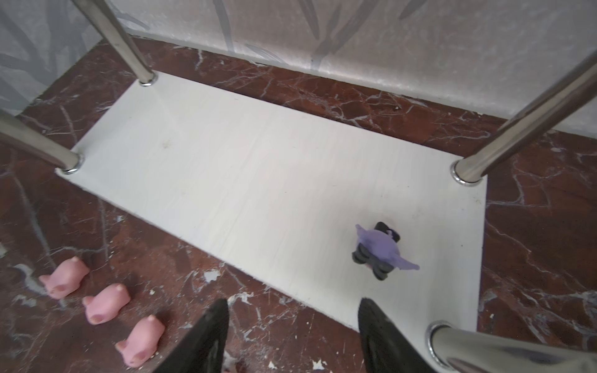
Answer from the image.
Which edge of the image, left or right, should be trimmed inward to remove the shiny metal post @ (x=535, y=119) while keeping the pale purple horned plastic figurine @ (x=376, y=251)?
right
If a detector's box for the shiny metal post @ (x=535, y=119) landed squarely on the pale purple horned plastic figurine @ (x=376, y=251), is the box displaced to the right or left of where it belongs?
left
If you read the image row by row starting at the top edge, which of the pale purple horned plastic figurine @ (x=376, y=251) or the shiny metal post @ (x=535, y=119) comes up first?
the shiny metal post
